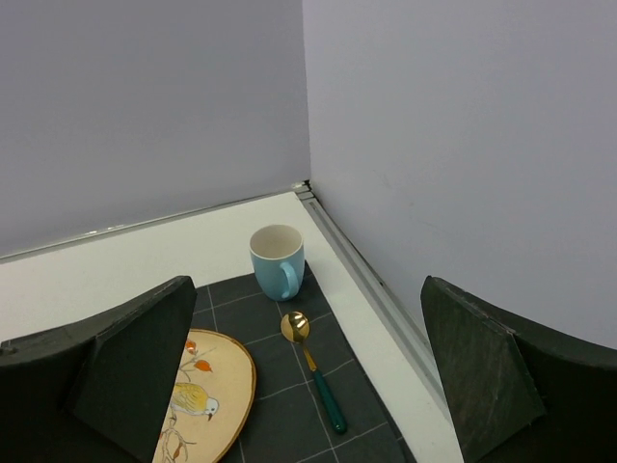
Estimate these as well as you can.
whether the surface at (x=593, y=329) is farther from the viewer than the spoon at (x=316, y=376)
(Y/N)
N

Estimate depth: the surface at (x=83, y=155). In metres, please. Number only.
0.696

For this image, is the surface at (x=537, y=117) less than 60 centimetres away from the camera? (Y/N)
Y

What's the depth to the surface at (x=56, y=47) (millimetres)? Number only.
586

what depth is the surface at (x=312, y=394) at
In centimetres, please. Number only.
47.3

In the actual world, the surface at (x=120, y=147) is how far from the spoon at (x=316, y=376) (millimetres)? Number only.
546

